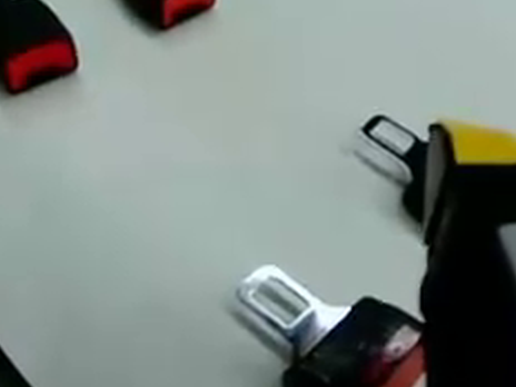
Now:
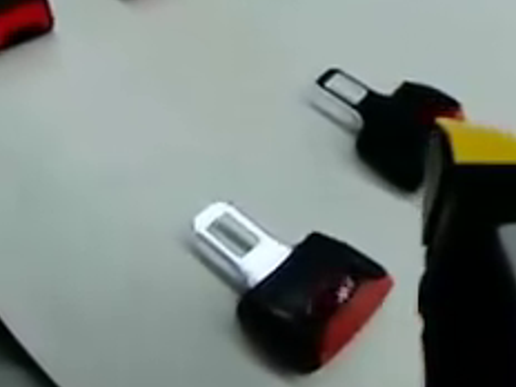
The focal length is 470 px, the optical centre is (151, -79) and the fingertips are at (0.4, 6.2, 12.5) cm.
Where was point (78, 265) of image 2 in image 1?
[113, 331]
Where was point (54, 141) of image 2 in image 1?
[81, 194]
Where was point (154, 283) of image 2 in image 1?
[195, 349]
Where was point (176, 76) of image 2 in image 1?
[211, 123]
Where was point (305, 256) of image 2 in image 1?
[356, 322]
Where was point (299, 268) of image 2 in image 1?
[349, 333]
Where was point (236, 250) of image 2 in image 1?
[285, 316]
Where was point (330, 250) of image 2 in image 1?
[381, 314]
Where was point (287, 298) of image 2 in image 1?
[335, 364]
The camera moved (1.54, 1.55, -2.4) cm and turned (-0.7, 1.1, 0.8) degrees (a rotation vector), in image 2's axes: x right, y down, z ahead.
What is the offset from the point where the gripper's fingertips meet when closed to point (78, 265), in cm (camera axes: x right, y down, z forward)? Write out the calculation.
In image 1: (113, 331)
Lens distortion: too large to triangulate
Estimated depth ≈ 16.1 cm
Right of the camera ≈ -3.1 cm
Down from the camera ≈ 14.9 cm
Offset = (right, down, depth) - fingertips = (-3.1, 14.9, 16.1) - (0.4, 6.2, 12.5) = (-3.5, 8.7, 3.6) cm
Would closing now pinch that exact spot? no
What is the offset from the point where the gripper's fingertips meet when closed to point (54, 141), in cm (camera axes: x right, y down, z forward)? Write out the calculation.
In image 1: (81, 194)
Lens distortion: too large to triangulate
Estimated depth ≈ 22.5 cm
Right of the camera ≈ -5.1 cm
Down from the camera ≈ 11.6 cm
Offset = (right, down, depth) - fingertips = (-5.1, 11.6, 22.5) - (0.4, 6.2, 12.5) = (-5.5, 5.4, 10.0) cm
Would closing now pinch that exact spot? no
